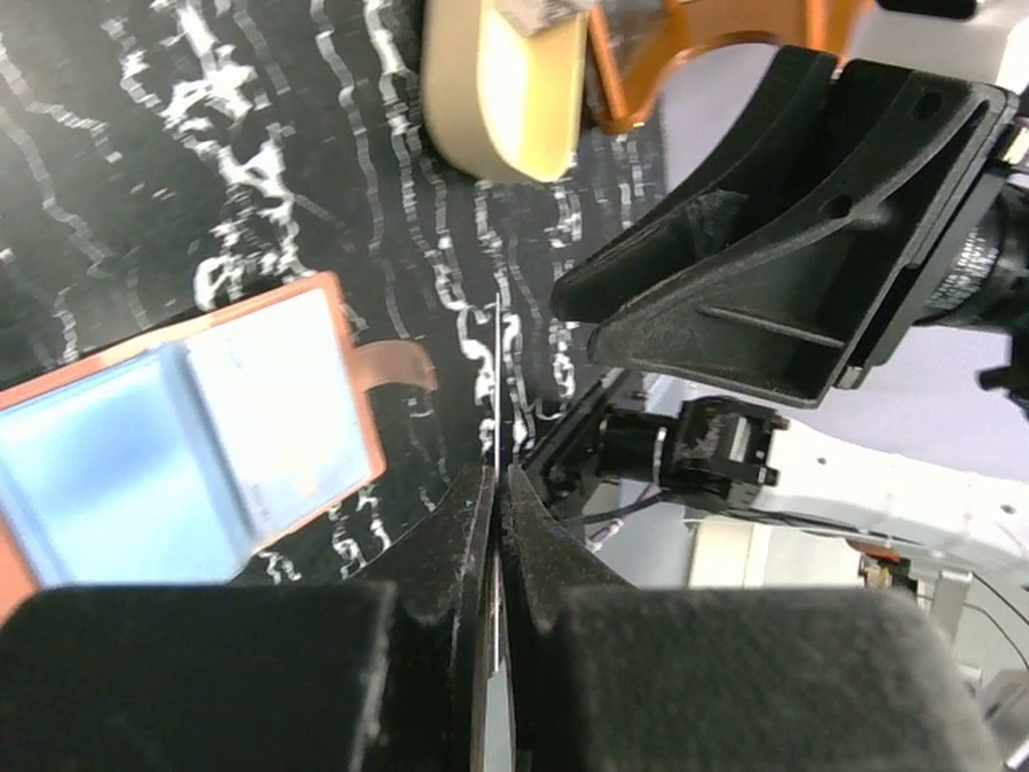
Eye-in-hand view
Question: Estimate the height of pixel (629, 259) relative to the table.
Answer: 14.6 centimetres

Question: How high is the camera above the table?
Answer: 22.8 centimetres

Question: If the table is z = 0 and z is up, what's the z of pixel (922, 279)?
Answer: 23.2 centimetres

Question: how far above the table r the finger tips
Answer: 15.0 centimetres

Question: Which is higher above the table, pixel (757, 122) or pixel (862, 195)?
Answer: pixel (862, 195)

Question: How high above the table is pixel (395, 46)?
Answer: 0.0 centimetres

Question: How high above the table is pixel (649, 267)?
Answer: 15.1 centimetres

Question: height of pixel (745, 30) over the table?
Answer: 9.9 centimetres

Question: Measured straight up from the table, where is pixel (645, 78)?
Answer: 3.2 centimetres

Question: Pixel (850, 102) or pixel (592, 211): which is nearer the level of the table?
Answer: pixel (592, 211)

